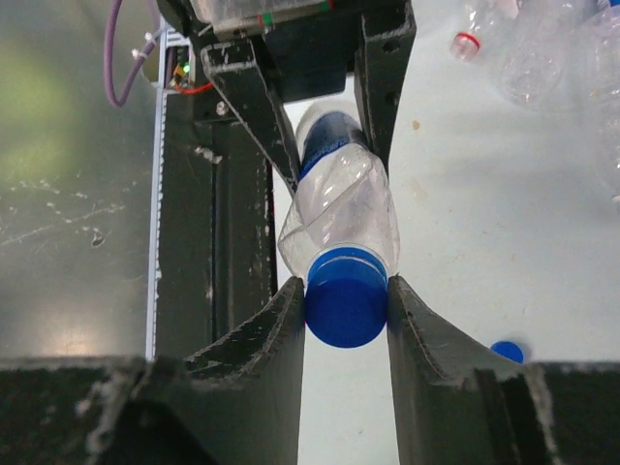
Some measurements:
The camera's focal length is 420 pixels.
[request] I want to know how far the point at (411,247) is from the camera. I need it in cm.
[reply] 42.7 centimetres
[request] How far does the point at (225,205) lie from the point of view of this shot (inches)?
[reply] 18.3 inches
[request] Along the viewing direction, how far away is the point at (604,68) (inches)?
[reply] 16.5 inches
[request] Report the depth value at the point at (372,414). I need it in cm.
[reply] 38.8 centimetres
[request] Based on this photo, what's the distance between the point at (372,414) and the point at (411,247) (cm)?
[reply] 16.7 centimetres
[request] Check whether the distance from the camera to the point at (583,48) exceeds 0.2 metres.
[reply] yes
